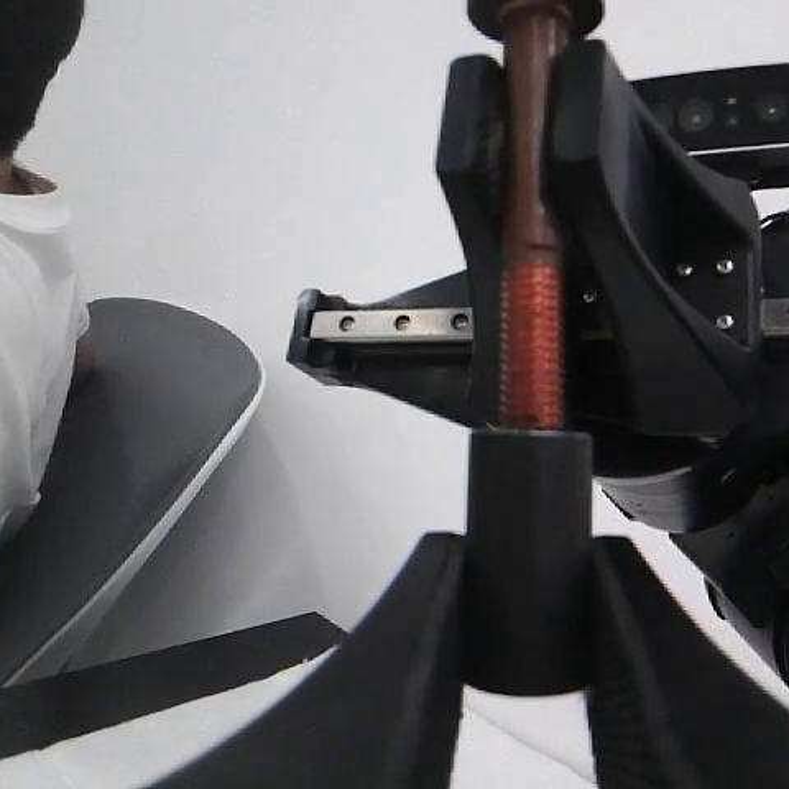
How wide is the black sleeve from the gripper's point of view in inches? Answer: Something like 0.7 in.
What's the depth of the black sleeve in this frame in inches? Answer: It's roughly 4.1 in from the lens.
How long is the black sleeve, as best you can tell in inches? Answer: Looks like 1.3 in.
